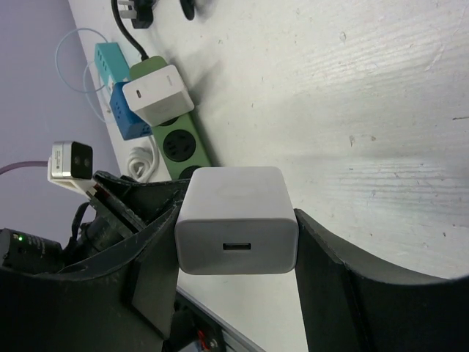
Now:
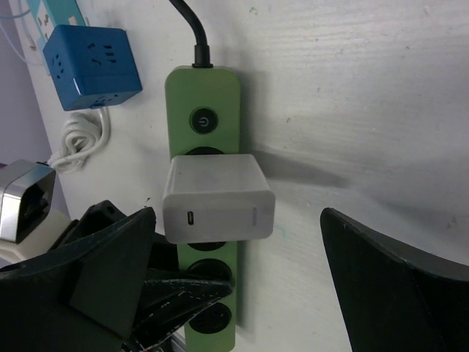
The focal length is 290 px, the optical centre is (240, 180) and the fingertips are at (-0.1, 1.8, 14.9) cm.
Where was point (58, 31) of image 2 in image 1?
[116, 87]
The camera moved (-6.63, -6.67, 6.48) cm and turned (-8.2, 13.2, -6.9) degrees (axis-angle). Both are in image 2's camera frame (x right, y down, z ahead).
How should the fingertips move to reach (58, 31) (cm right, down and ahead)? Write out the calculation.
In image 1: (116, 87)
Lens distortion: small
With the camera's turn undone = (116, 87) rotated by (8.2, -13.2, 6.9) degrees = (32, -1)
Shift in y = -1 - 31 = -32 px
Pixels from centre = -1 - 180 = -181 px
Depth = (focal length × move down - pixels from centre × move ahead) / shift = (290 × (-6.67) - (-181) × 6.48) / (-32) = (-1934.3 - (-1172.88)) / (-32) = -761.42 / (-32) = 23.8 cm
Right of the camera ≈ -15.2 cm
Down from the camera ≈ -12.4 cm
Offset = (right, down, depth) - fingertips = (-15.2, -12.4, 23.8) - (-0.1, 1.8, 14.9) = (-15.1, -14.2, 8.9) cm
Would closing now pinch that exact spot? no
